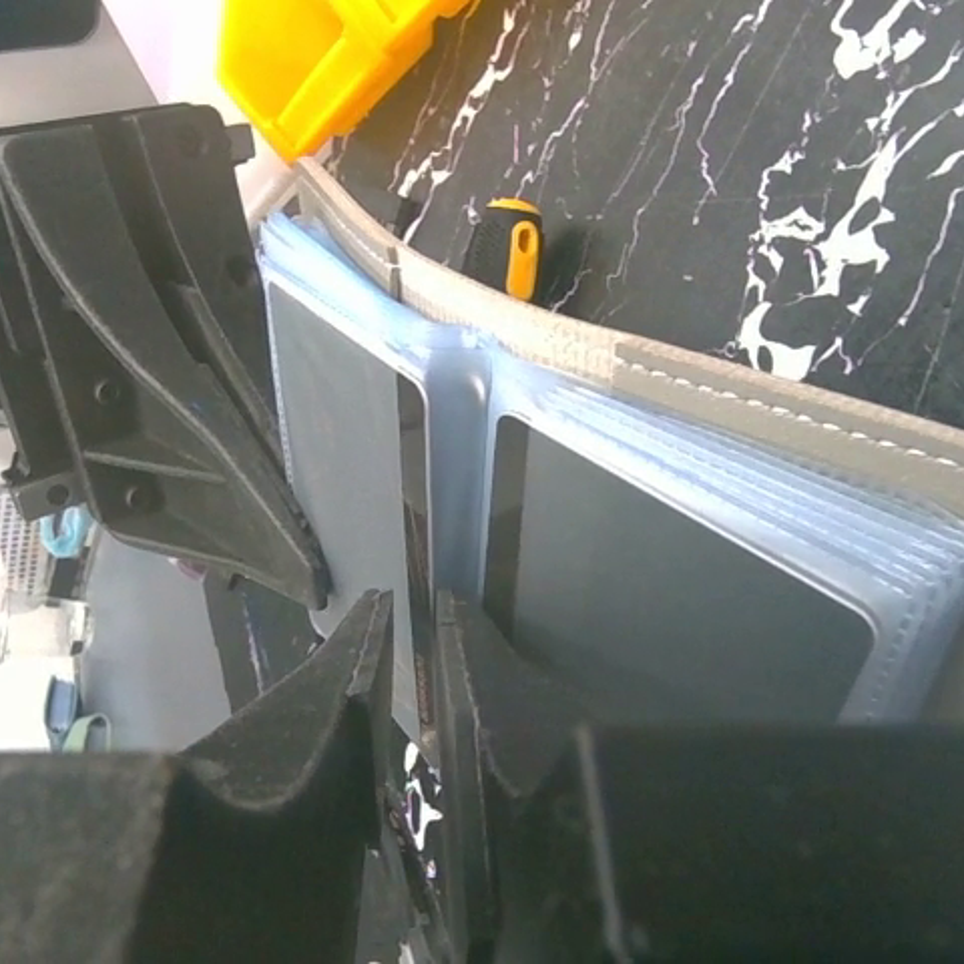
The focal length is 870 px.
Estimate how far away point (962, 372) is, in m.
0.190
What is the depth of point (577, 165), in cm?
31.9
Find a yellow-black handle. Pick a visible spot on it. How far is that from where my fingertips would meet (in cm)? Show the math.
Where the fingertips would meet: pixel (412, 602), depth ≈ 14.9 cm
Yellow-black handle: pixel (501, 260), depth ≈ 31.2 cm
Forward = object depth − fingertip depth = 31.2 − 14.9 = 16.3 cm
Right of the fingertips ≈ 3.0 cm
Down from the fingertips ≈ -10.2 cm
Total distance = √(forward² + right² + down²) = √(16.3² + 3.0² + (-10.2)²) = 19.5 cm
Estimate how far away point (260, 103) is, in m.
0.472
